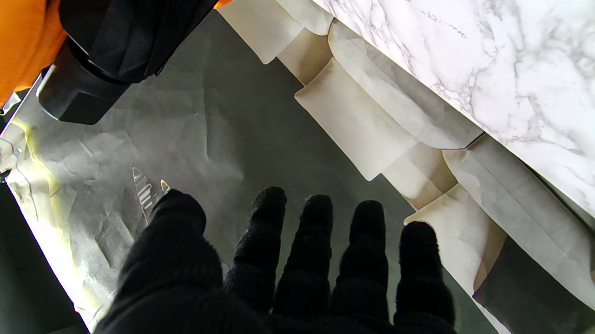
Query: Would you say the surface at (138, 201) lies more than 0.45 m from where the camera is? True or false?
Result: True.
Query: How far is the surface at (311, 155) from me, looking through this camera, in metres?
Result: About 0.666 m.
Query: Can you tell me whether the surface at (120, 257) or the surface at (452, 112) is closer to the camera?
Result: The surface at (452, 112).
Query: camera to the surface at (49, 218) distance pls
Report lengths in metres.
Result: About 0.845 m.
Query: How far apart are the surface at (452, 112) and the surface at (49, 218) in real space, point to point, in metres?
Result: About 1.242 m.
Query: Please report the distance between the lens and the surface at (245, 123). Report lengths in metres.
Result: About 0.698 m.
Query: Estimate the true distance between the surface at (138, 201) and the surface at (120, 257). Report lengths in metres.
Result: About 0.172 m.
